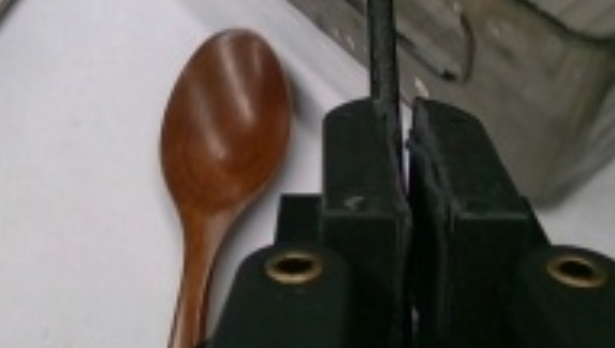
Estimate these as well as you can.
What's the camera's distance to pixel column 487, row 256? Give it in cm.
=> Roughly 7.3 cm.
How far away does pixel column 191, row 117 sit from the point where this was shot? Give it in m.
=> 0.218 m.
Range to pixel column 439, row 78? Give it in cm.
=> Somewhere near 20.3 cm.
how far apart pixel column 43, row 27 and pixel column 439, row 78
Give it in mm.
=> Just about 159 mm.
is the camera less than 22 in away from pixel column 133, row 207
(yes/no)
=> yes
